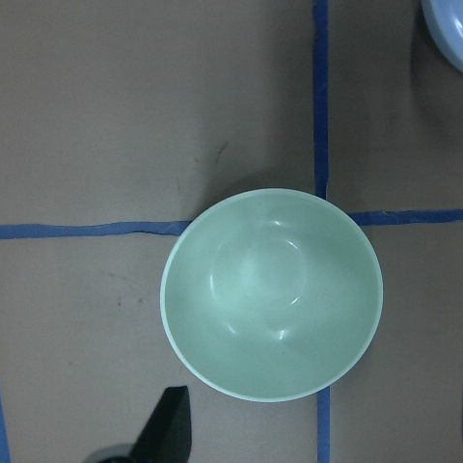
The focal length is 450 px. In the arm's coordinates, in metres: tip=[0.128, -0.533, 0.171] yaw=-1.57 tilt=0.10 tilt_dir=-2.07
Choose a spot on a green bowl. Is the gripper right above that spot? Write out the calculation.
Green bowl: pixel (272, 286)
Going straight down, the gripper lands at: (287, 277)
Offset right in the picture ≈ -0.011 m
Offset up in the picture ≈ -0.006 m
Picture right, in the arm's axes = (cos(yaw), sin(yaw)) = (cos(-1.57), sin(-1.57)) = (0.001, -1.000)
Picture up, in the arm's axes = (-sin(yaw), cos(yaw)) = (1.000, 0.001)
Move = offset right · picture right + offset up · picture up = -0.011 · (0.001, -1.000) + (-0.006) · (1.000, 0.001) = (-0.006, 0.011) m
New position = tip + move = (0.128, -0.533) + (-0.006, 0.011) = (0.122, -0.522) m
Distance to move = √((-0.006)² + 0.011²) = 0.013 m
Lined up (within 0.02 m)? 0.013 < 0.02, so yes
